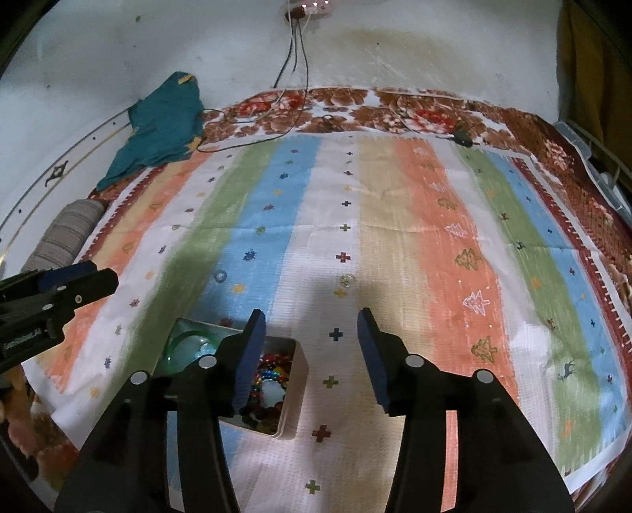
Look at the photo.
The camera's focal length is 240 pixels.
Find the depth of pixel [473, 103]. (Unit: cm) 66.4 cm.
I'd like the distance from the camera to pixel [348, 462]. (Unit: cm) 16.5 cm.
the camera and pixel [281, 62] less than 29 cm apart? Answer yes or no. No.
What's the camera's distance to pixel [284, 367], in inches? 9.4 in.
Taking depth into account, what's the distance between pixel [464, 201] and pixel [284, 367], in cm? 42.4 cm.
